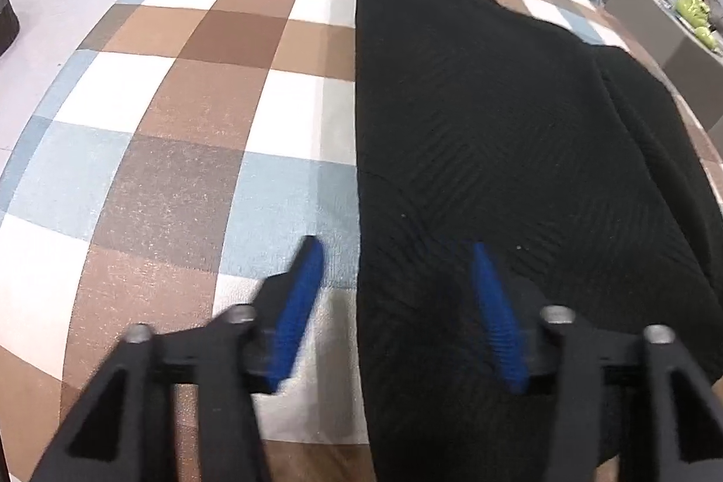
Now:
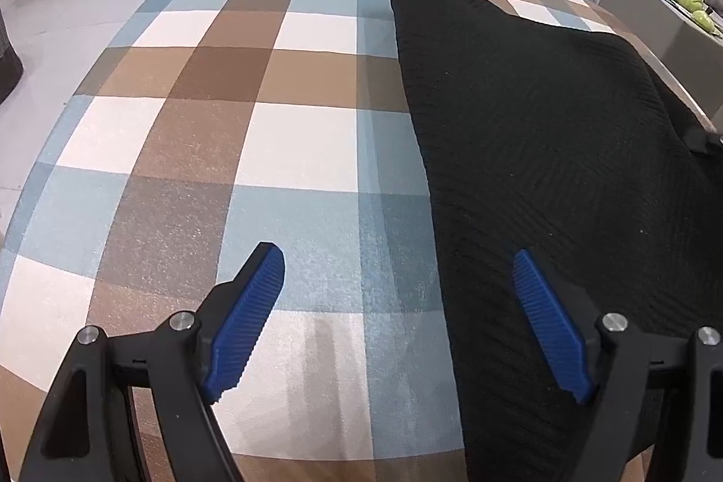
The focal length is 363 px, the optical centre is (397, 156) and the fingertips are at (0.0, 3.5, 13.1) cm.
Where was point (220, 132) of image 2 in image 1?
[231, 96]
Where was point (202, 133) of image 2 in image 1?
[212, 96]
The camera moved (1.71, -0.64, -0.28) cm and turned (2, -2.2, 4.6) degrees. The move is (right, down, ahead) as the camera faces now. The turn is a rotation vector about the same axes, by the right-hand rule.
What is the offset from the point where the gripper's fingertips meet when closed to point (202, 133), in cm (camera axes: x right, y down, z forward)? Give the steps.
Same point in image 1: (212, 96)
Lens distortion: too large to triangulate
Depth ≈ 21.1 cm
Right of the camera ≈ -12.7 cm
Down from the camera ≈ -1.5 cm
Offset = (right, down, depth) - fingertips = (-12.7, -1.5, 21.1) - (0.0, 3.5, 13.1) = (-12.7, -5.0, 8.0) cm
Is that point where the fingertips would close? no
